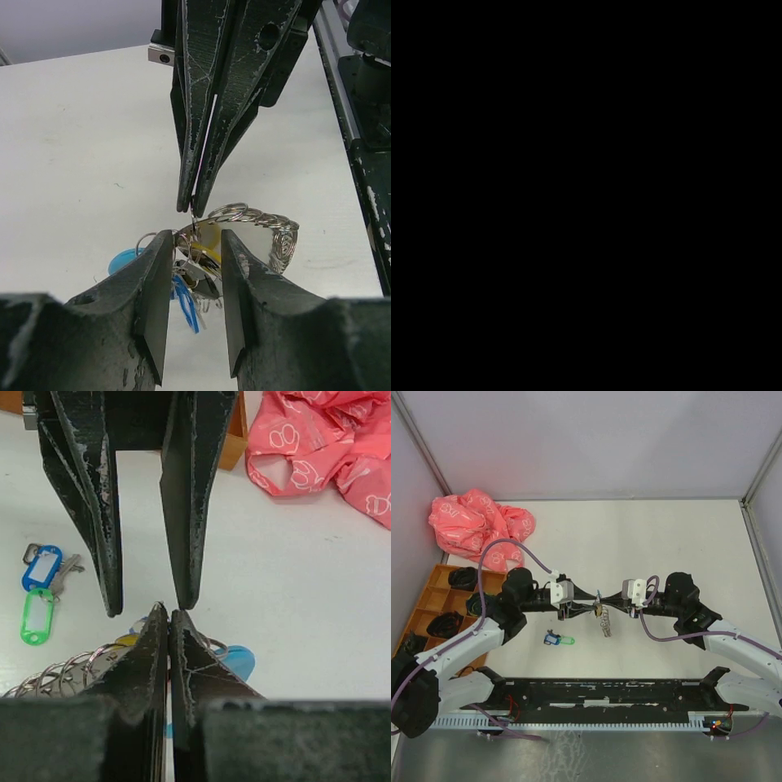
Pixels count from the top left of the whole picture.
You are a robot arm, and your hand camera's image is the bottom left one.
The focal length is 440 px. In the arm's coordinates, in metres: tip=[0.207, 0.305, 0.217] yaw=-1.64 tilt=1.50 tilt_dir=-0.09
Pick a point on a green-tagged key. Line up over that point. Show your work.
Green-tagged key: at (35, 616)
Spot straight below the gripper: (73, 750)
Error right in the picture: about -0.044 m
Error up in the picture: about 0.097 m
Picture right, in the arm's axes = (cos(yaw), sin(yaw)) = (cos(-1.64), sin(-1.64)) = (-0.069, -0.998)
Picture up, in the arm's axes = (-sin(yaw), cos(yaw)) = (0.998, -0.069)
Move = error right * picture right + error up * picture up = -0.044 * (-0.069, -0.998) + 0.097 * (0.998, -0.069) = (0.100, 0.037) m
Goal = tip + move = (0.207, 0.305) + (0.100, 0.037) = (0.307, 0.342) m
Distance to move = sqrt(0.100^2 + 0.037^2) = 0.107 m
Lined up before moving (within 0.02 m)? 0.107 >= 0.02, so no
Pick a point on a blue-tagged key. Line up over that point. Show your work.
Blue-tagged key: at (43, 565)
Spot straight below the gripper: (73, 750)
Error right in the picture: about -0.046 m
Error up in the picture: about 0.143 m
Picture right, in the arm's axes = (cos(yaw), sin(yaw)) = (cos(-1.64), sin(-1.64)) = (-0.069, -0.998)
Picture up, in the arm's axes = (-sin(yaw), cos(yaw)) = (0.998, -0.069)
Move = error right * picture right + error up * picture up = -0.046 * (-0.069, -0.998) + 0.143 * (0.998, -0.069) = (0.146, 0.036) m
Goal = tip + move = (0.207, 0.305) + (0.146, 0.036) = (0.353, 0.341) m
Distance to move = sqrt(0.146^2 + 0.036^2) = 0.150 m
Lined up before moving (within 0.02 m)? 0.150 >= 0.02, so no
